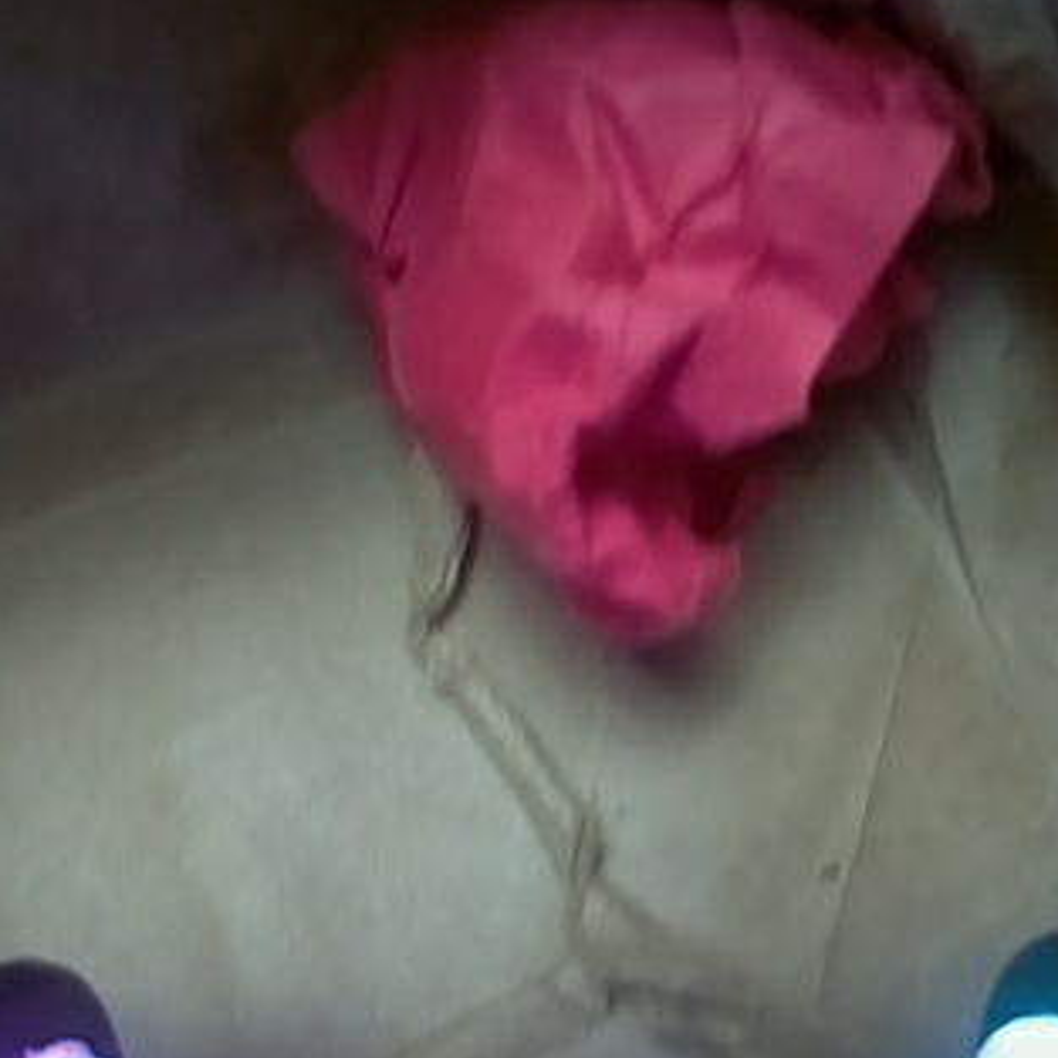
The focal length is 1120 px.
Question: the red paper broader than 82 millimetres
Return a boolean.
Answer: False

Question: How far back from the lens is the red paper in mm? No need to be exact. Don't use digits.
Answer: Seventy-five millimetres.

